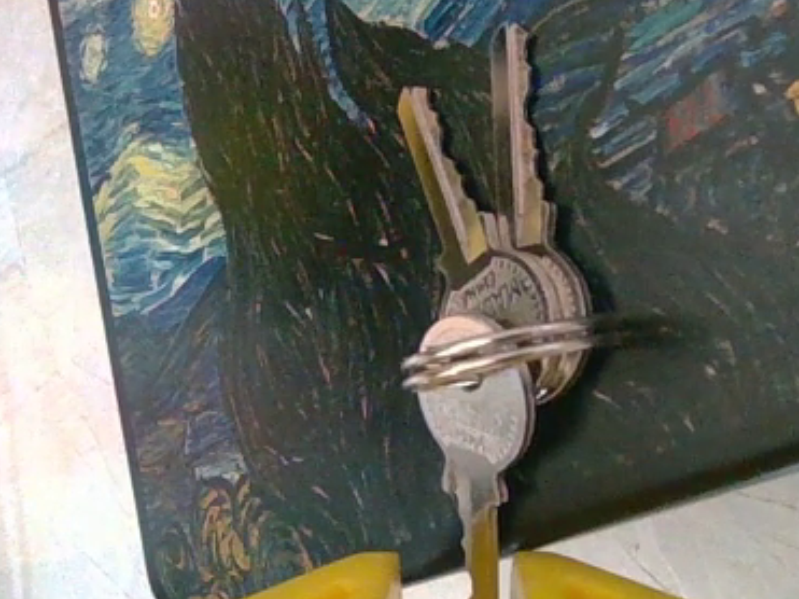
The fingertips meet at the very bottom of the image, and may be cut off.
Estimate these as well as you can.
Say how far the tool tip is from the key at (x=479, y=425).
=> around 2.0 cm
